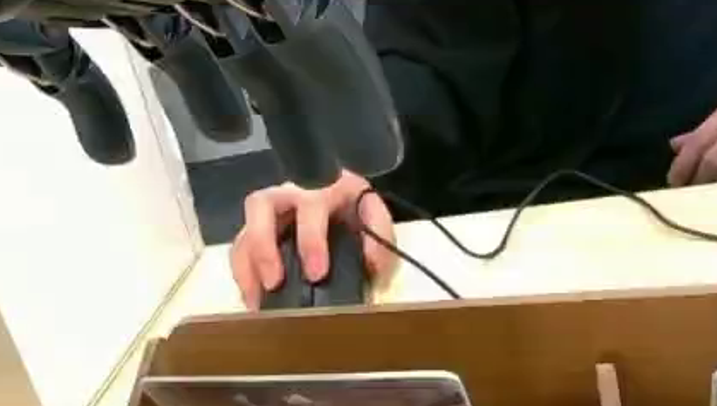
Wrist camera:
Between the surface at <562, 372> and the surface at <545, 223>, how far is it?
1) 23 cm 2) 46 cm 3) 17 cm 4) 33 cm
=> 4
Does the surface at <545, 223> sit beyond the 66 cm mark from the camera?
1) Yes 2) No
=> 2
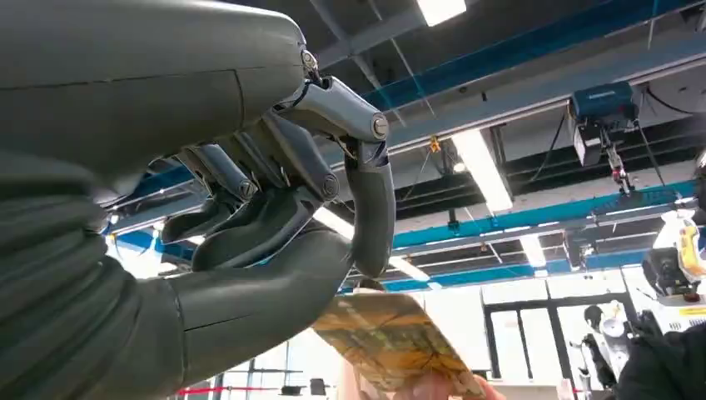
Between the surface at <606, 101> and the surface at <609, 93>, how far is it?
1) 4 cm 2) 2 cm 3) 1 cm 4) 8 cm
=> 1
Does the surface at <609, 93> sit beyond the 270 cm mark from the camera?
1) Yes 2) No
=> 2
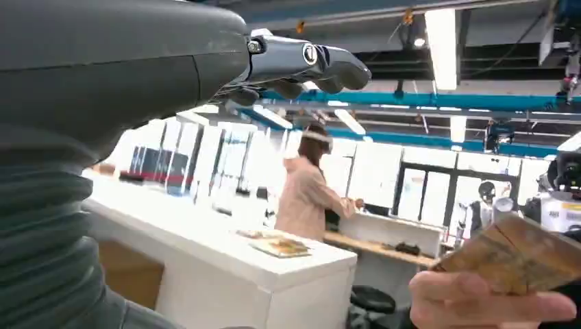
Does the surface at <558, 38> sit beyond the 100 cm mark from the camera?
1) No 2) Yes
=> 2
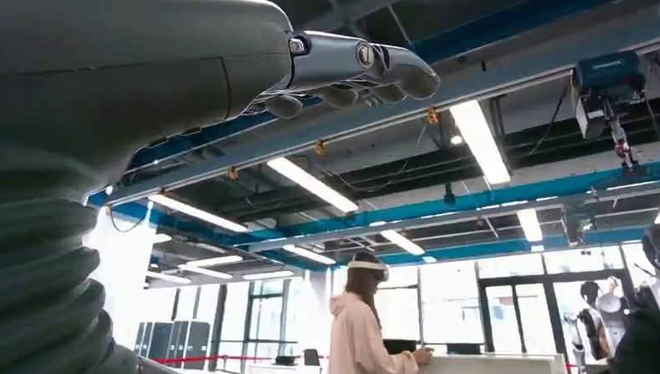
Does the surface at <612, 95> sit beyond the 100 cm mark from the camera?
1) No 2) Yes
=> 2
